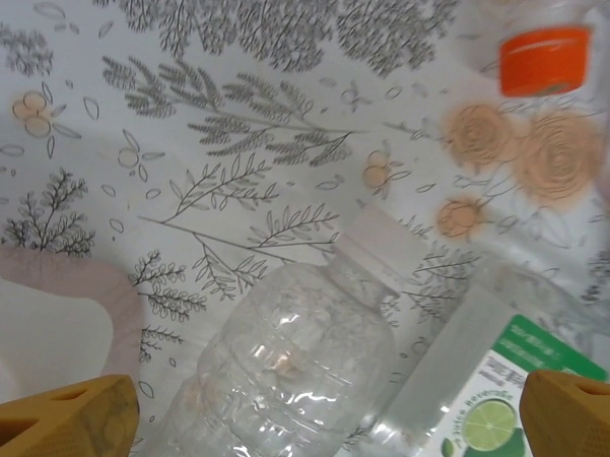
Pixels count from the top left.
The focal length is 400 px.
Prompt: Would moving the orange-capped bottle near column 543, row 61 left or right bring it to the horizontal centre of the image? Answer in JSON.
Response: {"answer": "left"}

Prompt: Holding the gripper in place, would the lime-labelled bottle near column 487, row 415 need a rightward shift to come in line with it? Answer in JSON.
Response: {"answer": false}

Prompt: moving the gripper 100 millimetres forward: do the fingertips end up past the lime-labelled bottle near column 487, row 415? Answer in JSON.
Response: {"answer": true}

